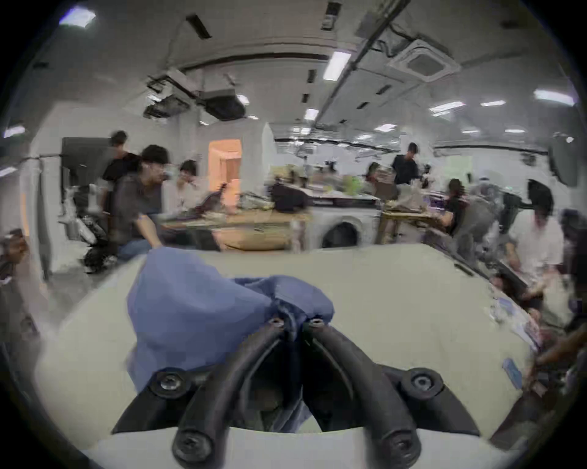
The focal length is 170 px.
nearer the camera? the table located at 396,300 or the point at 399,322 The point at 399,322 is closer to the camera.
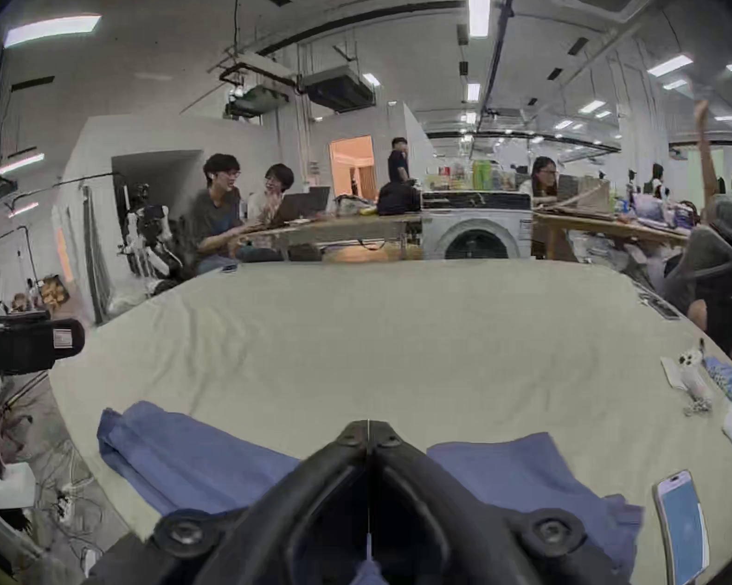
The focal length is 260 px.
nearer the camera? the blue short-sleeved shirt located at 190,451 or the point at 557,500 The point at 557,500 is closer to the camera.
